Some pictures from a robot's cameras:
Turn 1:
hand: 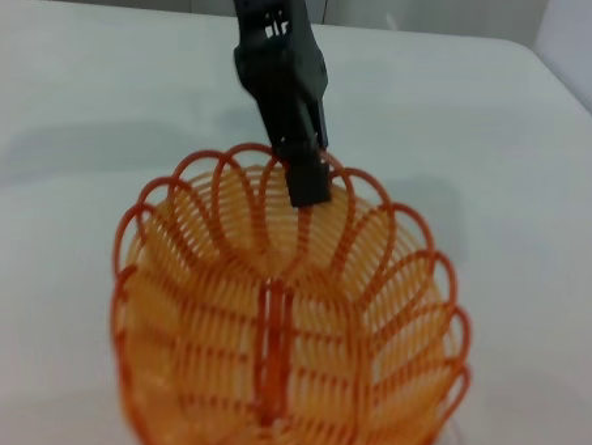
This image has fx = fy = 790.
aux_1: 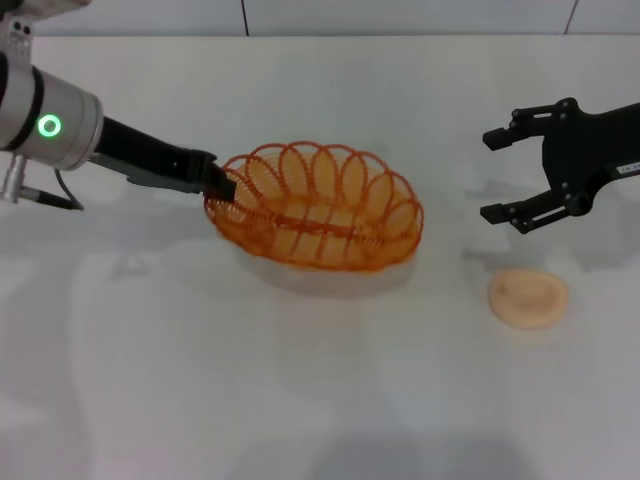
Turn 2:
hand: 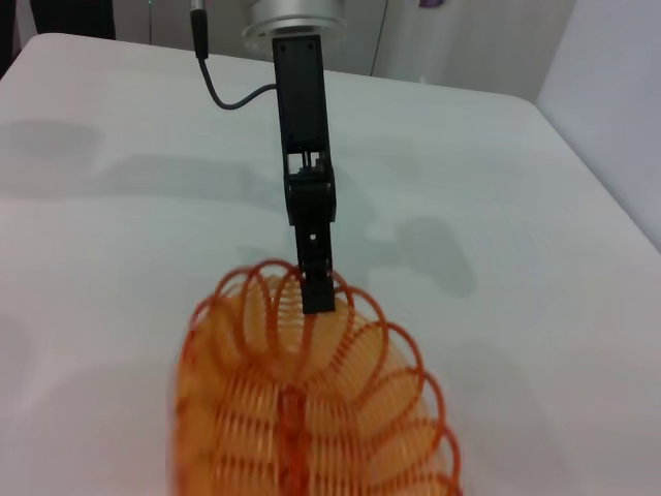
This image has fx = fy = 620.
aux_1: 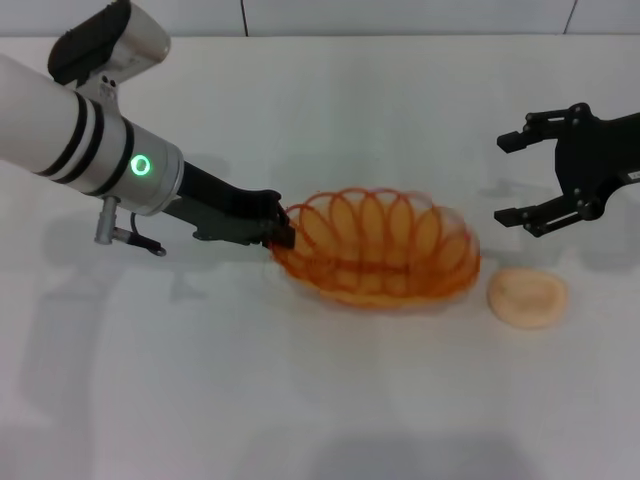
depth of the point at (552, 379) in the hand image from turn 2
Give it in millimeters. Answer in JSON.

{"answer_mm": 427}

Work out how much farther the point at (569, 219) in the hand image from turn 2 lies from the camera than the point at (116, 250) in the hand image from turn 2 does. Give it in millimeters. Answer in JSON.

{"answer_mm": 176}

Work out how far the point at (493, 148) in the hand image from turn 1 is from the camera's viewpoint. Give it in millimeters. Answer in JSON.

{"answer_mm": 655}

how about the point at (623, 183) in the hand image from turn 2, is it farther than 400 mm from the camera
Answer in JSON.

{"answer": true}

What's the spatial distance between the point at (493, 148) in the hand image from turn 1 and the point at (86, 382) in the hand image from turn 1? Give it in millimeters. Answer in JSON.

{"answer_mm": 402}

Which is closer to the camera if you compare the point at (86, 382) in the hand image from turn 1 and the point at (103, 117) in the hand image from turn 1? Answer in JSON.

{"answer": "point at (86, 382) in the hand image from turn 1"}

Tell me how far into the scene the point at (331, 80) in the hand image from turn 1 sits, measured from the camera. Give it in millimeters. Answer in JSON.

{"answer_mm": 701}

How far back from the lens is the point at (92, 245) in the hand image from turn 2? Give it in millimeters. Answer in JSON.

{"answer_mm": 432}

